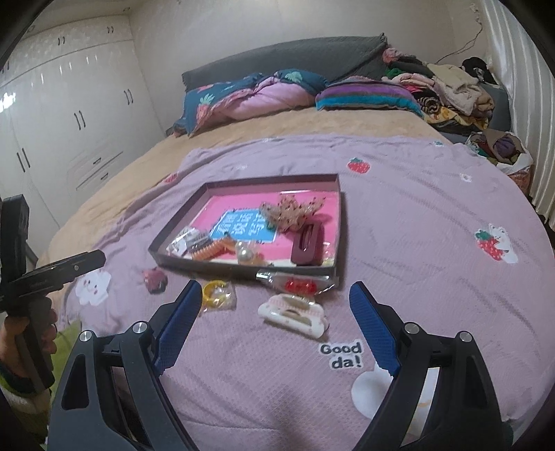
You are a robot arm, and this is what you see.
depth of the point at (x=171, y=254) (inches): 14
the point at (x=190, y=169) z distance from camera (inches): 26
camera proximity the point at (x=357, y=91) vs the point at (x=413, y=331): point at (x=413, y=331)
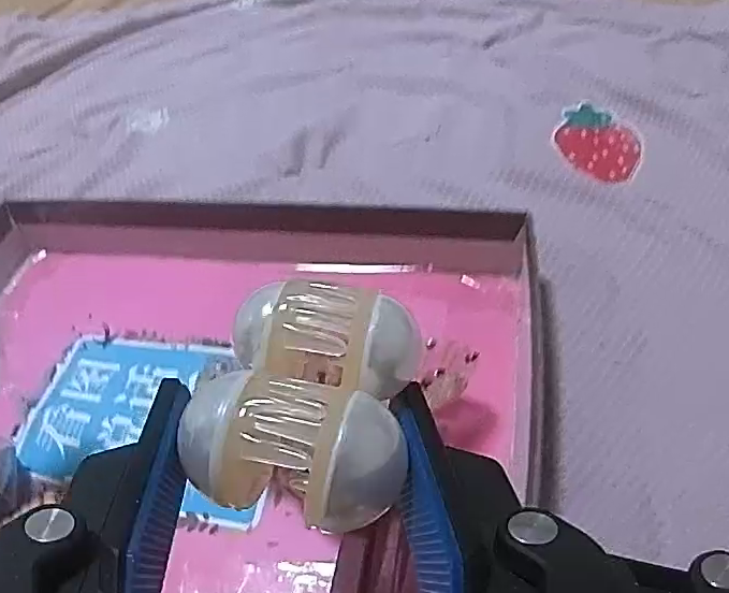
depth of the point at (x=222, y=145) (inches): 17
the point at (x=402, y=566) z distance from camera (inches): 8
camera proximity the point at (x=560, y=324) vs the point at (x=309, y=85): point at (x=560, y=324)
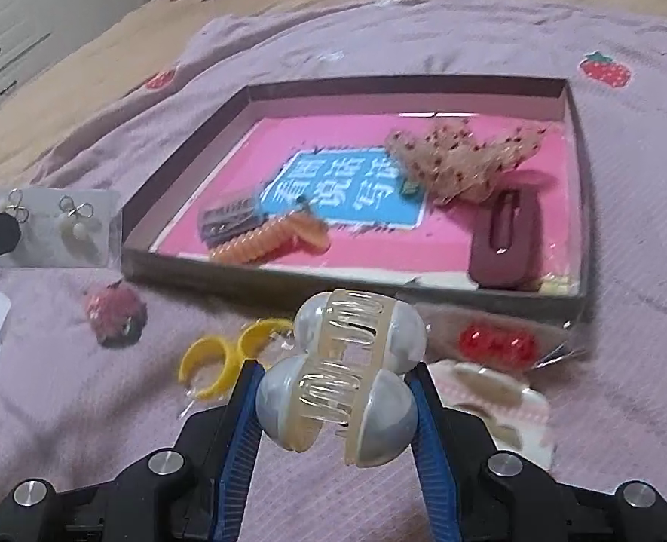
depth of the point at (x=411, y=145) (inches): 11
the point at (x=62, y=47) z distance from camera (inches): 79
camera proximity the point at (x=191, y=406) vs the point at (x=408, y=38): point at (x=191, y=406)
